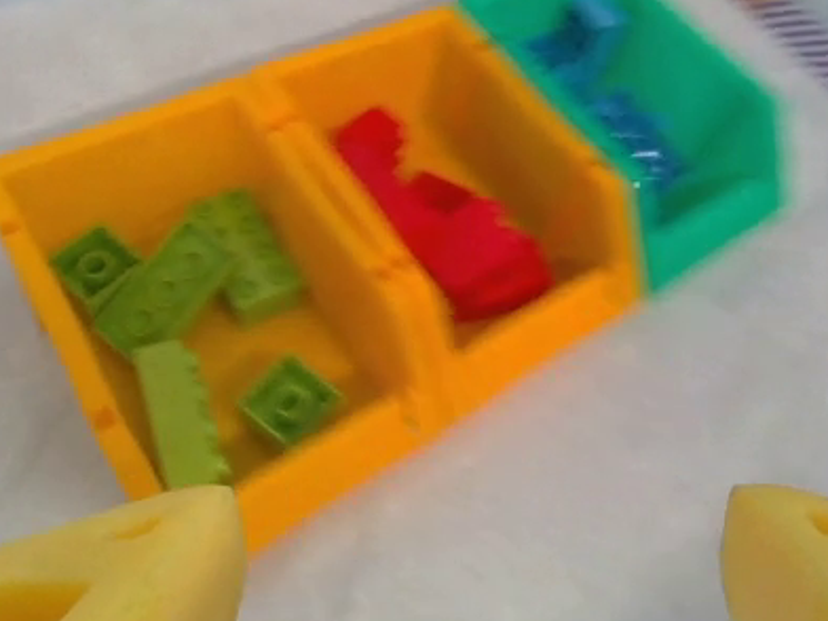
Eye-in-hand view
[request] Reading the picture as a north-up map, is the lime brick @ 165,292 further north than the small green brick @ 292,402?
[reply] Yes
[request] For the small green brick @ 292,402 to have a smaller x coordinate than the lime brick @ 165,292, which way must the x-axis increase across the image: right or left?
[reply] Left
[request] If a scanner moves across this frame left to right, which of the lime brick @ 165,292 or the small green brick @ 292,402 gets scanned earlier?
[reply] The lime brick
